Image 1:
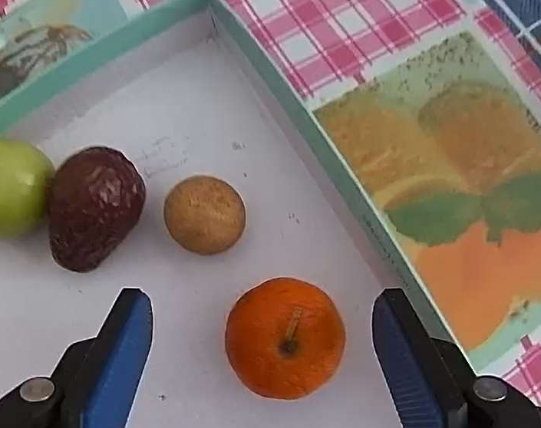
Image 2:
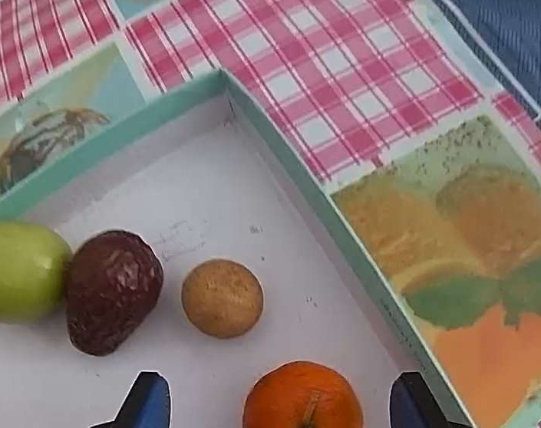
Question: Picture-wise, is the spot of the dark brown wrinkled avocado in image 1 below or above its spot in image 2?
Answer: above

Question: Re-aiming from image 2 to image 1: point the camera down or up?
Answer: down

